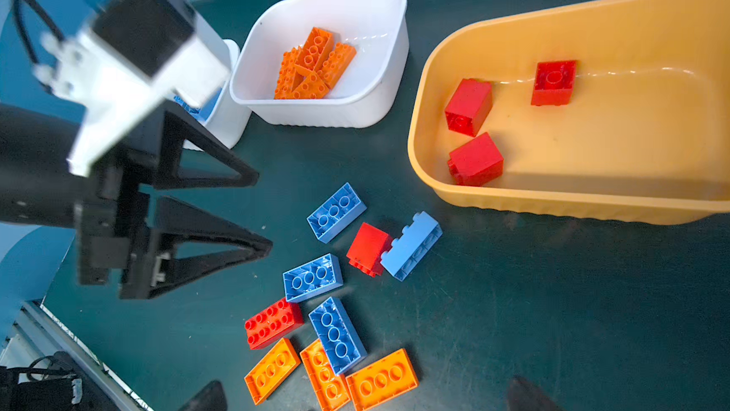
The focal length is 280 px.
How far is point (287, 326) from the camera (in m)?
0.32
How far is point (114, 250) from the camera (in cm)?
16.7
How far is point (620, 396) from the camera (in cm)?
21.2
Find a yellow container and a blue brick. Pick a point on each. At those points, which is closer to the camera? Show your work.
Yellow container: pixel (648, 151), depth ≈ 24.6 cm
Blue brick: pixel (409, 247), depth ≈ 27.5 cm
Comparison: 24.6 < 27.5
Answer: yellow container
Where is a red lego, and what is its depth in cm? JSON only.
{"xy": [477, 160], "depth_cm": 27.4}
